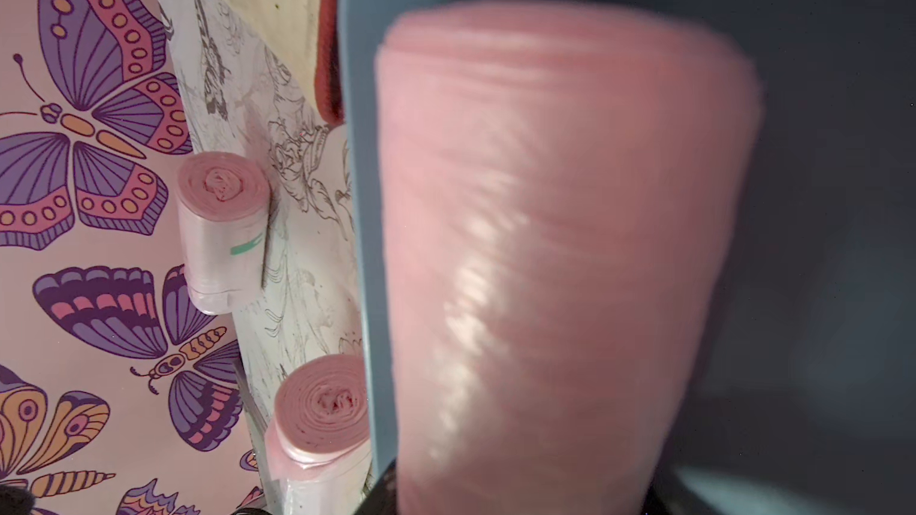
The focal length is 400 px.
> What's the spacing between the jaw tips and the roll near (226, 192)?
The Euclidean distance from the gripper fingertips to the roll near (226, 192) is 23.0 centimeters.
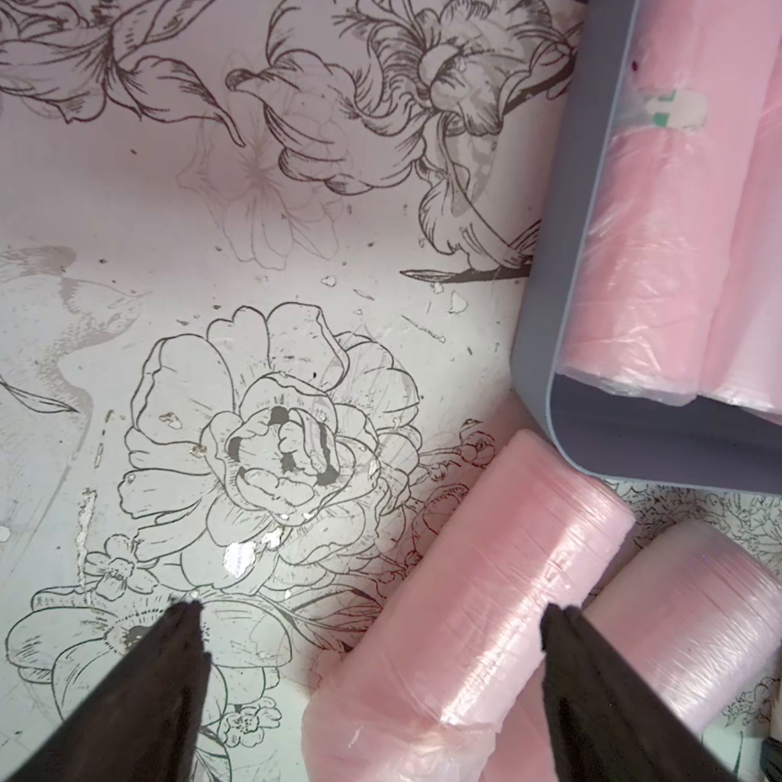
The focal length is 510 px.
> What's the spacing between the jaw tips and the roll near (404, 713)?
The Euclidean distance from the gripper fingertips to the roll near (404, 713) is 9.1 centimeters.
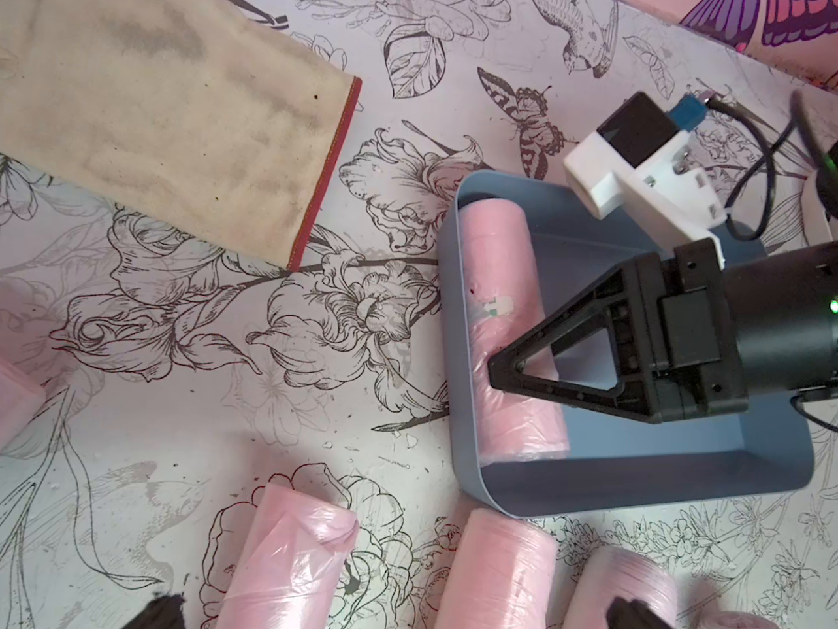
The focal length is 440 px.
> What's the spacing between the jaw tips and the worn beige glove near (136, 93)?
The Euclidean distance from the gripper fingertips to the worn beige glove near (136, 93) is 25.8 centimeters.
